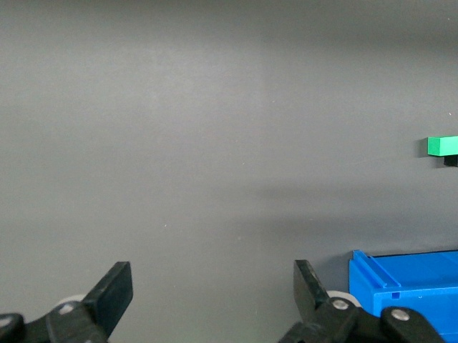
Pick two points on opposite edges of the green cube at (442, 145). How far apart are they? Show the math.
True span ≈ 3.7 cm
Edge pixels: (442, 136), (442, 156)
Span in pixels = 156 - 136 = 20 px
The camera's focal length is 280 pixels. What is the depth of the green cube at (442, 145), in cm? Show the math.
Distance from the camera = focal length * true span / span in pixels = 280 * 3.7 / 20 = 51.8 cm
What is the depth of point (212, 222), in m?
0.592
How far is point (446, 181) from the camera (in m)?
0.568
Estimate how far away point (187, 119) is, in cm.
55.1
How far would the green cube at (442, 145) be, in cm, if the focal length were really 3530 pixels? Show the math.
Distance from the camera = focal length * true span / span in pixels = 3530 * 3.7 / 20 = 653.0 cm
